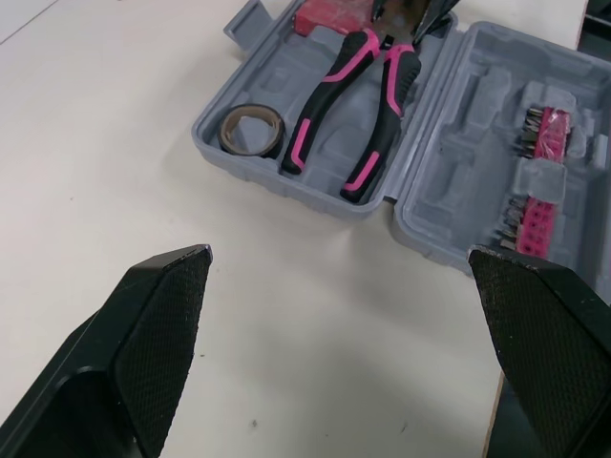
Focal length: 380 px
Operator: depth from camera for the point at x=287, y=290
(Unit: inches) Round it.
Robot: I'd say 8 inches.
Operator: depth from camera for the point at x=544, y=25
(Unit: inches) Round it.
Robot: I'd say 13 inches.
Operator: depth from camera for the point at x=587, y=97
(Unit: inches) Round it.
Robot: I'd say 11 inches.
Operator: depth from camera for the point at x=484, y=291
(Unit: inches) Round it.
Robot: I'd say 4 inches.
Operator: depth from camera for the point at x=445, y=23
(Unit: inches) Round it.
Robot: I'd say 11 inches.
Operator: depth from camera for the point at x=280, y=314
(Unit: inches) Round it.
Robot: I'd say 8 inches.
